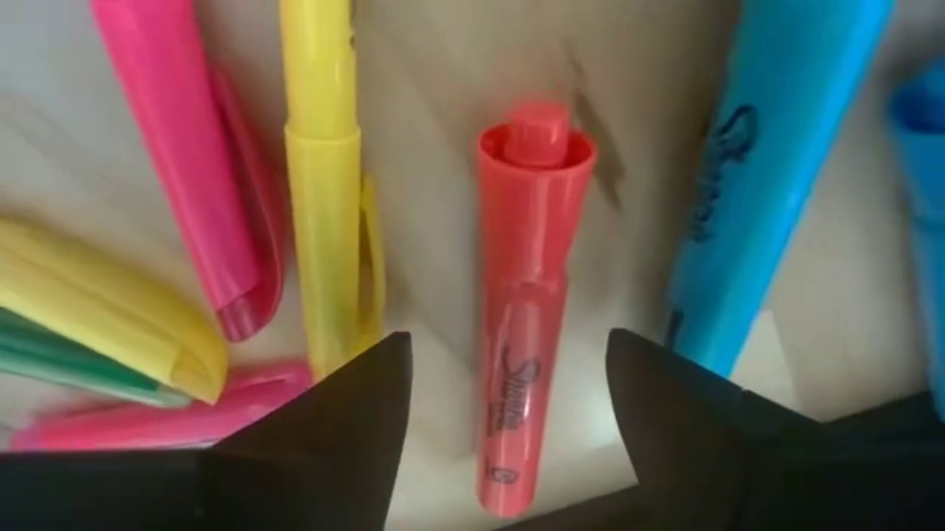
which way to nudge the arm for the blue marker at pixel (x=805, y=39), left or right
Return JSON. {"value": "right"}
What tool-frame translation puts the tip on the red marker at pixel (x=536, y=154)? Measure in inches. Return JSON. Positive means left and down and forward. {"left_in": 0.0, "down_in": -1.8, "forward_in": -0.8}
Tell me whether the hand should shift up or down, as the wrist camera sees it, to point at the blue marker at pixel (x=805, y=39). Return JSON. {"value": "up"}
